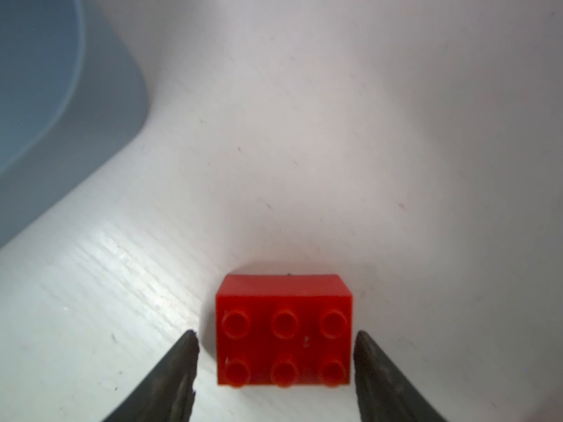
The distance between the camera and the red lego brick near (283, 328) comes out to 0.079 m.
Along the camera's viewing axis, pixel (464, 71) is 0.098 m out.
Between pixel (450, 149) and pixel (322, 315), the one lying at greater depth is pixel (450, 149).
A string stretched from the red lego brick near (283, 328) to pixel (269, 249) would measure 0.030 m.
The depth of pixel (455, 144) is 0.100 m.
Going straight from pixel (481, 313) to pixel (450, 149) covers 0.068 m.
